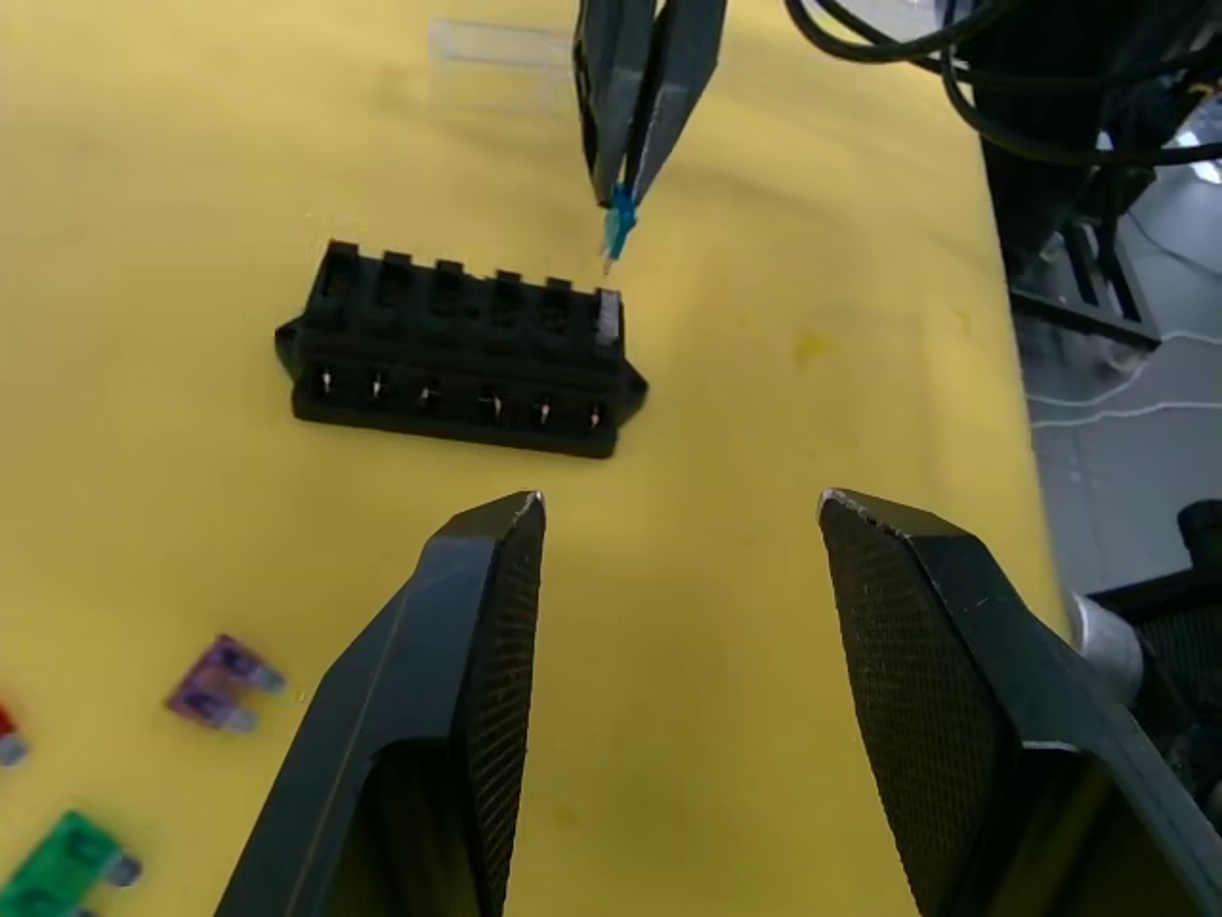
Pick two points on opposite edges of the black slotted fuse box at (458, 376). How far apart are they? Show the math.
Real span ≈ 4.7 cm
Opposite edges: (450, 436), (473, 277)
Apparent span = √((473 − 450)² + (436 − 277)²) = 161 px
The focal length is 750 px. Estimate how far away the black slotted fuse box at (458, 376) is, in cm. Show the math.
Distance from the camera = focal length × real span / apparent span = 750 × 4.7 / 161 = 21.9 cm
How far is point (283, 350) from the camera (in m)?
0.214
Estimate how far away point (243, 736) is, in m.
0.158
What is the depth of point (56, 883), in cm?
13.4
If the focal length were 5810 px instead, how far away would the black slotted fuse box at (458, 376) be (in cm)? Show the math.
Distance from the camera = focal length × real span / apparent span = 5810 × 4.7 / 161 = 169.6 cm
